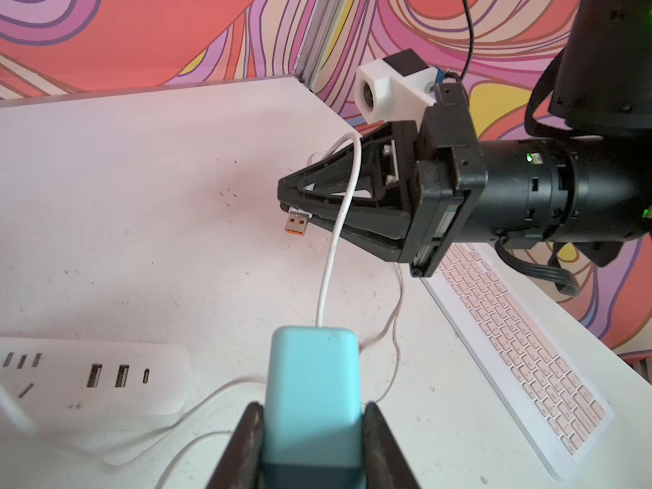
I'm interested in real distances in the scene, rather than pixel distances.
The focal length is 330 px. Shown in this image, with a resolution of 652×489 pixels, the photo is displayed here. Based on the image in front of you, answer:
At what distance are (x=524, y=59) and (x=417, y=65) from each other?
327mm

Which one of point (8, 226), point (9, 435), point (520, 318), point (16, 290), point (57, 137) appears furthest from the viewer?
point (520, 318)

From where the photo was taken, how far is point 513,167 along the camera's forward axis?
185 mm

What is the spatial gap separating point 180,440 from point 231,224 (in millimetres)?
181

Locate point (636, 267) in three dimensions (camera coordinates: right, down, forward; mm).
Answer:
(432, 29, 484)

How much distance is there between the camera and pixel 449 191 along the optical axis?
0.537 ft

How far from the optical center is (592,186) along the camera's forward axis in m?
0.18

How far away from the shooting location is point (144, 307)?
23.8 cm

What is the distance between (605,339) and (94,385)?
681 millimetres

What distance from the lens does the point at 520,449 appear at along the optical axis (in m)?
0.31

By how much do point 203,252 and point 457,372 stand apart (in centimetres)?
26.9

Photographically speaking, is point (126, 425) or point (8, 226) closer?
point (126, 425)

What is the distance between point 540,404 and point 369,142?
0.32 m

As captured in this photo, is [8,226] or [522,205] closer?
[522,205]

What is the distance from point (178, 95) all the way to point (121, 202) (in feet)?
0.65

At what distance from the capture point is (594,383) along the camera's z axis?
41.5 centimetres

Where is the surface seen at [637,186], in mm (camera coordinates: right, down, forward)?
(167, -29, 185)

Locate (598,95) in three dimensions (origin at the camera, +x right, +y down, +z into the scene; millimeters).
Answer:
(138, -71, 174)

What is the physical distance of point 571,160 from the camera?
0.19 meters

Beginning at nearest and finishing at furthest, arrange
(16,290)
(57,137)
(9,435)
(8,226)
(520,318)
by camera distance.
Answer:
(9,435) < (16,290) < (8,226) < (57,137) < (520,318)

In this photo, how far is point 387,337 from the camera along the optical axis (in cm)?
32.1

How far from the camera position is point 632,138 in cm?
18.4

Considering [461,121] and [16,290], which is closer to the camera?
[461,121]
